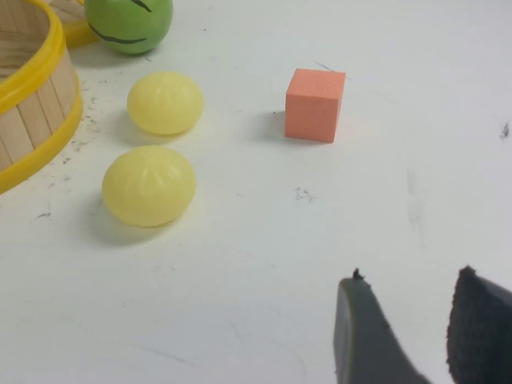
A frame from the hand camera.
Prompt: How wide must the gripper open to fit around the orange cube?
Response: 35 mm

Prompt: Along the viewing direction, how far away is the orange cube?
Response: 327 mm

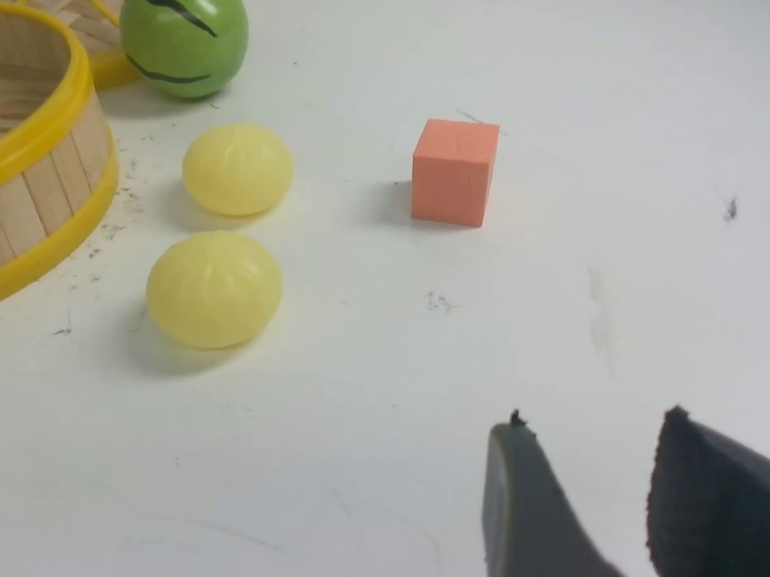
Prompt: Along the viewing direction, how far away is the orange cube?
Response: 327 mm

